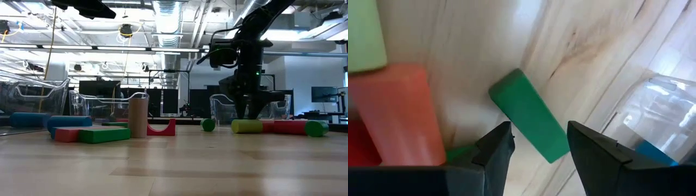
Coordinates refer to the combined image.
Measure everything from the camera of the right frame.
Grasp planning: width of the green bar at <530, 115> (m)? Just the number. 0.022
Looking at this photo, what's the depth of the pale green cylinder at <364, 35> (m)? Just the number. 0.067
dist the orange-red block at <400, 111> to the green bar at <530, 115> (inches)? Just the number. 2.6
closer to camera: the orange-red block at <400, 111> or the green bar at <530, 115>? orange-red block
